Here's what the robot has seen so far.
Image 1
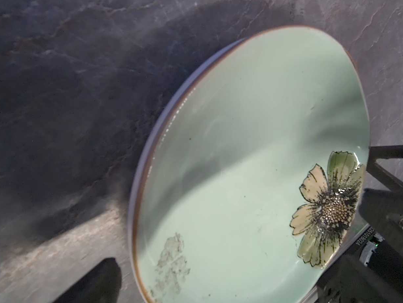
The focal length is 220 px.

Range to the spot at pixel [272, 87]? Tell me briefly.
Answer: 126 millimeters from the camera.
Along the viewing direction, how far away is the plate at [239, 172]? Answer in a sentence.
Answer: It's about 143 millimeters away.
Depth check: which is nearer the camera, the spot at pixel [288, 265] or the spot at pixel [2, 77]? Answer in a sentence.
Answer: Pretty sure it's the spot at pixel [2, 77].
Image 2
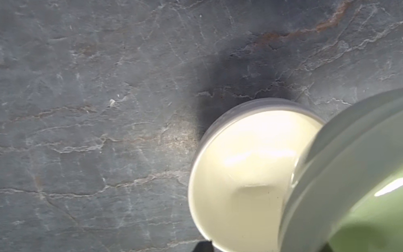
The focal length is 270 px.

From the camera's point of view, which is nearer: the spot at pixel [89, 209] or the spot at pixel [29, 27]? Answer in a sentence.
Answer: The closer one is the spot at pixel [29, 27].
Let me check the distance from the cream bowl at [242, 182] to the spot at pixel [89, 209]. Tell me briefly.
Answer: Just about 134 millimeters.
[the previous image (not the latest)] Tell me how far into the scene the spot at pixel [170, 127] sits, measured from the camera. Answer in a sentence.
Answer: The depth is 95 millimeters.
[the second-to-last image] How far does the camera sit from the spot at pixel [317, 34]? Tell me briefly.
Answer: 113 millimeters.
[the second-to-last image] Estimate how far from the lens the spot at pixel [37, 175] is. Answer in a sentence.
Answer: I'd estimate 110 millimeters.
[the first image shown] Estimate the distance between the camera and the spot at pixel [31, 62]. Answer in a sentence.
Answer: The camera is 100 millimeters from the spot at pixel [31, 62].
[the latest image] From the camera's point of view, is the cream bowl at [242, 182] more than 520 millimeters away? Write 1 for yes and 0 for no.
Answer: 0
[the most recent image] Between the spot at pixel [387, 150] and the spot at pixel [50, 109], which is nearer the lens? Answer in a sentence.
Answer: The spot at pixel [387, 150] is closer.
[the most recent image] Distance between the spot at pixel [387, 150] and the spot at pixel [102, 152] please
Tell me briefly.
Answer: Somewhere around 220 millimeters.
